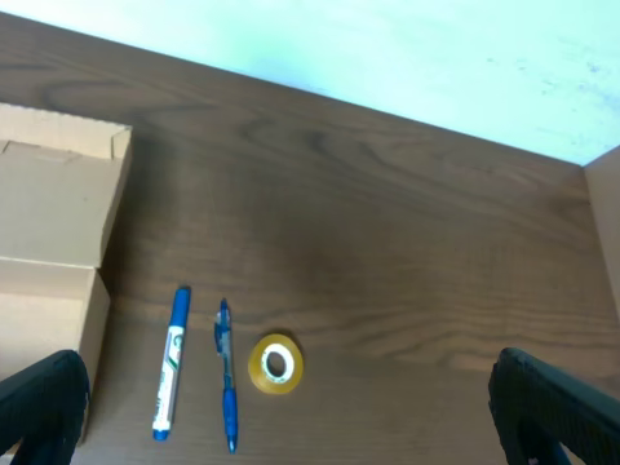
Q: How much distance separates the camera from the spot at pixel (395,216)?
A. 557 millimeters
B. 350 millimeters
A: A.
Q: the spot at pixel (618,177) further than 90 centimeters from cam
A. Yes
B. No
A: B.
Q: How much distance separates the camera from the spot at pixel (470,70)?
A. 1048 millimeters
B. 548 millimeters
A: B.
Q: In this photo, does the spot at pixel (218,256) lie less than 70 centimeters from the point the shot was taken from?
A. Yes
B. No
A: A.
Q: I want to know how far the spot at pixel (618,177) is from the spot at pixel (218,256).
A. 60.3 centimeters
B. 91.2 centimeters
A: A.
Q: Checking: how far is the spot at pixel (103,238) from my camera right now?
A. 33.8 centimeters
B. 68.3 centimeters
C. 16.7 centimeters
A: A.
